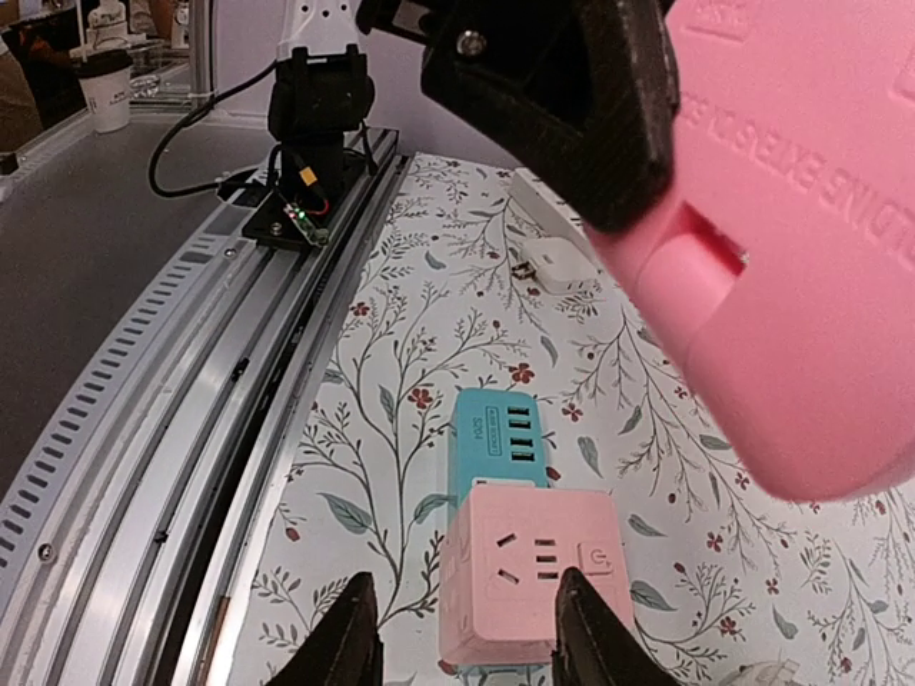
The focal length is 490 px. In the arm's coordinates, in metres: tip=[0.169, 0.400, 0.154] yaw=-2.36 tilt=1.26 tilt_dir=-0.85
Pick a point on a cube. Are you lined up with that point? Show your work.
Cube: at (536, 570)
Where the gripper would land if lowered straight down: (409, 676)
Error right in the picture ≈ 0.035 m
Error up in the picture ≈ 0.026 m
Picture right, in the arm's axes = (cos(yaw), sin(yaw)) = (cos(-2.36), sin(-2.36)) = (-0.710, -0.704)
Picture up, in the arm's axes = (-sin(yaw), cos(yaw)) = (0.704, -0.710)
Move = error right × picture right + error up × picture up = 0.035 × (-0.710, -0.704) + 0.026 × (0.704, -0.710) = (-0.007, -0.043) m
Goal = tip + move = (0.169, 0.400) + (-0.007, -0.043) = (0.162, 0.357) m
Distance to move = √((-0.007)² + (-0.043)²) = 0.044 m
Lined up (within 0.02 m)? 0.044 ≥ 0.02, so no
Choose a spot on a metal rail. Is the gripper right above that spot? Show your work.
Metal rail: at (215, 429)
Where the gripper would land if lowered straight down: (409, 676)
Error right in the picture ≈ -0.126 m
Error up in the picture ≈ 0.130 m
Picture right, in the arm's axes = (cos(yaw), sin(yaw)) = (cos(-2.36), sin(-2.36)) = (-0.710, -0.704)
Picture up, in the arm's axes = (-sin(yaw), cos(yaw)) = (0.704, -0.710)
Move = error right × picture right + error up × picture up = -0.126 × (-0.710, -0.704) + 0.130 × (0.704, -0.710) = (0.181, -0.004) m
Goal = tip + move = (0.169, 0.400) + (0.181, -0.004) = (0.350, 0.396) m
Distance to move = √(0.181² + (-0.004)²) = 0.181 m
Lined up (within 0.02 m)? 0.181 ≥ 0.02, so no
